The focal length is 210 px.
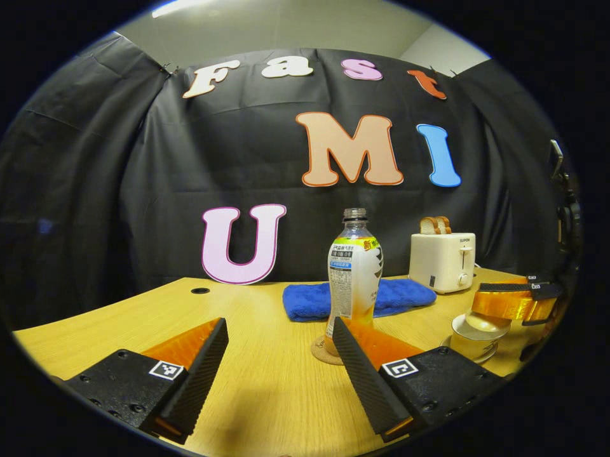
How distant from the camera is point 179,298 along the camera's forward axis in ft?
1.575

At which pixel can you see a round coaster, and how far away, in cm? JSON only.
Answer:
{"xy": [322, 353], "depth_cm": 25.1}

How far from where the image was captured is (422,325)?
0.313 meters

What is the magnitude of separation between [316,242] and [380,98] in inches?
34.71

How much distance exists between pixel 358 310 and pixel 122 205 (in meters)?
1.070

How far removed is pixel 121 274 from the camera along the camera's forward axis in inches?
25.27

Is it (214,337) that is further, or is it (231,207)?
(231,207)

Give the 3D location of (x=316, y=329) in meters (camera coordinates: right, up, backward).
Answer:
(0.027, -0.218, -0.343)

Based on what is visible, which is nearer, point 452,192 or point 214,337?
point 214,337

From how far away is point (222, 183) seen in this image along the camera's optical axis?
0.836 metres

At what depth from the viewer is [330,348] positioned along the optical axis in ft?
0.803

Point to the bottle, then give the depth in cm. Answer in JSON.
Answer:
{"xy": [354, 279], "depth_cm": 20.8}

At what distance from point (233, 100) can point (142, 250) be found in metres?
1.006

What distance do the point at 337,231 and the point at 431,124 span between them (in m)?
0.813

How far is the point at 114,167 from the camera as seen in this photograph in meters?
0.581

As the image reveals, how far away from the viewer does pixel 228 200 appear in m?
0.836

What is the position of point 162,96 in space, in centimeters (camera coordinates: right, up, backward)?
(-84.6, 96.4, -76.7)

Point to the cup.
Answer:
[474, 343]

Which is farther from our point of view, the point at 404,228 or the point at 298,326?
the point at 404,228

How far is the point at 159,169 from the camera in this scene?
0.804 meters
